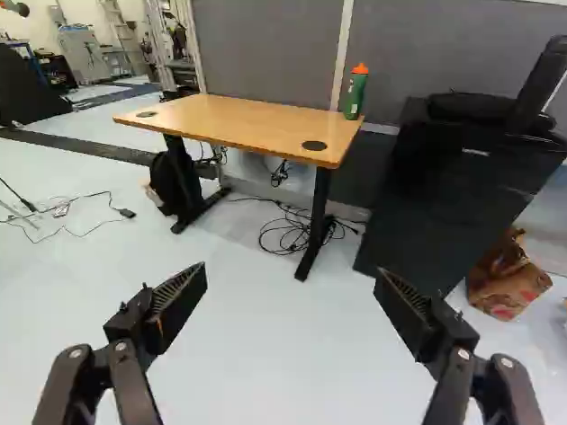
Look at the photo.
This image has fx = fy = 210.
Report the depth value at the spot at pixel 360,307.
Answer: approx. 38.2 inches
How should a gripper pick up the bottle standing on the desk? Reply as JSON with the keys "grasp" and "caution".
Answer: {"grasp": "close the fingers around the sides of the body, keeping it upright", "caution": "it stands near the edge, so avoid knocking it off"}
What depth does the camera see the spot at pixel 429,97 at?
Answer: approx. 34.4 inches
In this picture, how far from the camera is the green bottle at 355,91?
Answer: approx. 37.6 inches
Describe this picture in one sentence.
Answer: Two black gripper fingers reach into a workshop-like room with a pale floor, where a wood-topped desk with black legs stands by grey panels, with loose cables beneath it and a black cabinet beside it.
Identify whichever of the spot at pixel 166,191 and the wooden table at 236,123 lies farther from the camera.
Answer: the spot at pixel 166,191
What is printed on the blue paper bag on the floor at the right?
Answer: The bag is brown, not blue.
